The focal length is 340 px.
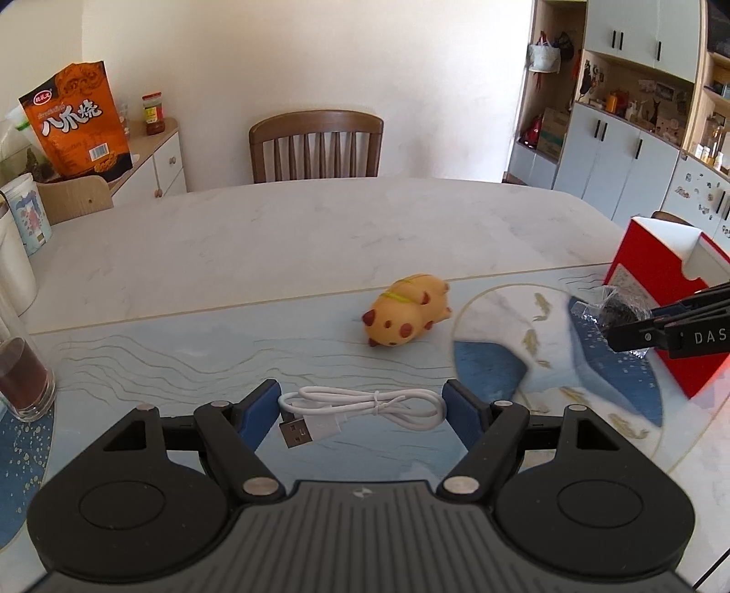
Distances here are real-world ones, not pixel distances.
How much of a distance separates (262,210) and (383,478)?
1.279 feet

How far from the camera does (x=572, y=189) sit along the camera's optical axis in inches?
85.44

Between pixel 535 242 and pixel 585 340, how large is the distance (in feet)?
0.652

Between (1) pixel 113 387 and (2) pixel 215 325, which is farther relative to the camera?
(2) pixel 215 325

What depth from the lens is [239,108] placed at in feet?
3.056

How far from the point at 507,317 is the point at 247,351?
24.8 centimetres

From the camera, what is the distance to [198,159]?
39.34 inches

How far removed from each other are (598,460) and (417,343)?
0.235 m

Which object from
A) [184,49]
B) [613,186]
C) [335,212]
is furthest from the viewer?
[613,186]

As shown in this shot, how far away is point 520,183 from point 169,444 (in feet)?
10.700

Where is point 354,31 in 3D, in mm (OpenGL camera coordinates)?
(-24, 882, -844)

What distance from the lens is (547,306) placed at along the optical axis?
0.341 m

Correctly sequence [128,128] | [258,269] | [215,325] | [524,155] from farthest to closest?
1. [524,155]
2. [128,128]
3. [258,269]
4. [215,325]

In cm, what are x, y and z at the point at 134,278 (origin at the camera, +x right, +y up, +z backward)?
(-26.4, 3.0, -33.4)

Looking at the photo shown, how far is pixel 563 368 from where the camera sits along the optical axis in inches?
10.81

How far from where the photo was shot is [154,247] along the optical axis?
383 millimetres

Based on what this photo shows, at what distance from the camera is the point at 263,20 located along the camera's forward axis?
0.750 m

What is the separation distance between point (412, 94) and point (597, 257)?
91.8 cm

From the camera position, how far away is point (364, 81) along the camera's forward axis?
977 millimetres

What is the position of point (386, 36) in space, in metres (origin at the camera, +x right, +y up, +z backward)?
(0.081, 0.887, -0.875)

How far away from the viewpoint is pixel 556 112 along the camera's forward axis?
2.095 m
